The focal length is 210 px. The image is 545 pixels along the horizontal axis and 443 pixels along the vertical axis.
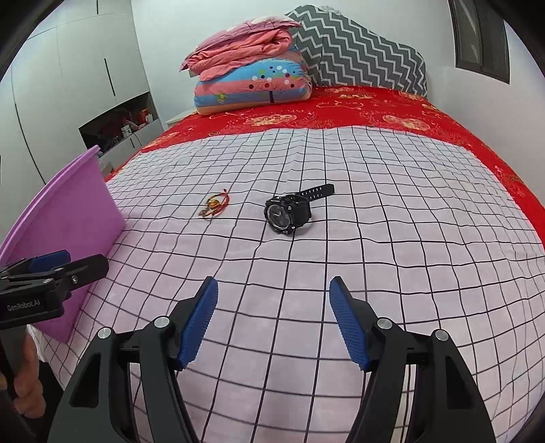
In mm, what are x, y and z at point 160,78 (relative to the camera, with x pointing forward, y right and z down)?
(1556, -1228, -1670)

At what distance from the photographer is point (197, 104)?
96.7cm

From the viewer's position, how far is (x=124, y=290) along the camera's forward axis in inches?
10.12

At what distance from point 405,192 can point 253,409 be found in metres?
0.40

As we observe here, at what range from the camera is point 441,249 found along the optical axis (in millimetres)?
227

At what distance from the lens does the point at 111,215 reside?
0.33 meters

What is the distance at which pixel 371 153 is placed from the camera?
0.45 m

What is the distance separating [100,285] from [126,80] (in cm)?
227.1

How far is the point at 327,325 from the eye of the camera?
0.20 m

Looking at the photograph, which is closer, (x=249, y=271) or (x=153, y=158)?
(x=249, y=271)

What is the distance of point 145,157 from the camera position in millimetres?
699

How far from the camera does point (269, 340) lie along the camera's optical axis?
193 millimetres

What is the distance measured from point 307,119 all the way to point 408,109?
2.123ft

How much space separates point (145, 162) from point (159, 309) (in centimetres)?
65.2

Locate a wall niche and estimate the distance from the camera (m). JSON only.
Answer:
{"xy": [119, 126], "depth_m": 1.625}

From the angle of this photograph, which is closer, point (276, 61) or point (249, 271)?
point (249, 271)

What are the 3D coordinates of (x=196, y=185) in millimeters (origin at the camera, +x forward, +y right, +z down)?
(437, -172, -103)

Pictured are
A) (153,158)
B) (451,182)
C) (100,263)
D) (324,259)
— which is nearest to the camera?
(100,263)
